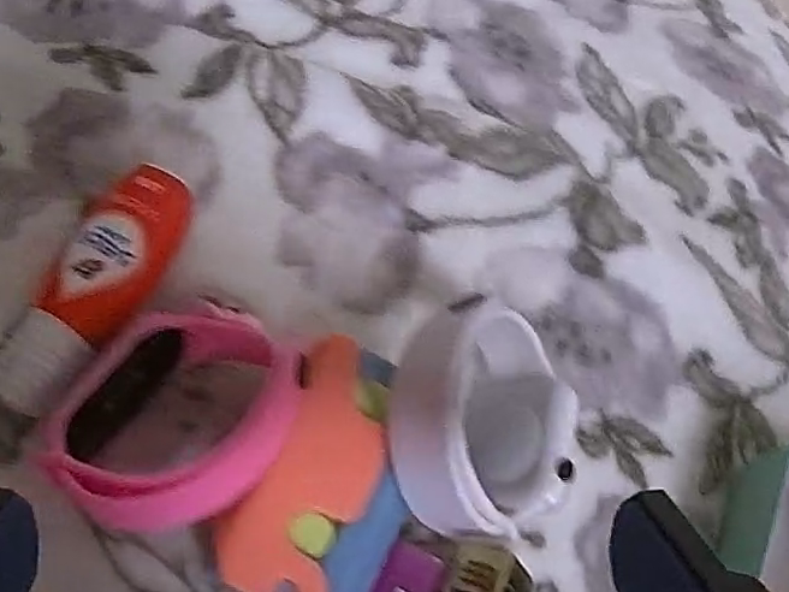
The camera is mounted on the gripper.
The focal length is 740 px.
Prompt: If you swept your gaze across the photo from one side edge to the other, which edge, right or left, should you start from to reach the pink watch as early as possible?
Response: left

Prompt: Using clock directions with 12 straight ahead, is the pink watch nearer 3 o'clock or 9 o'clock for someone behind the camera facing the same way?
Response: 9 o'clock

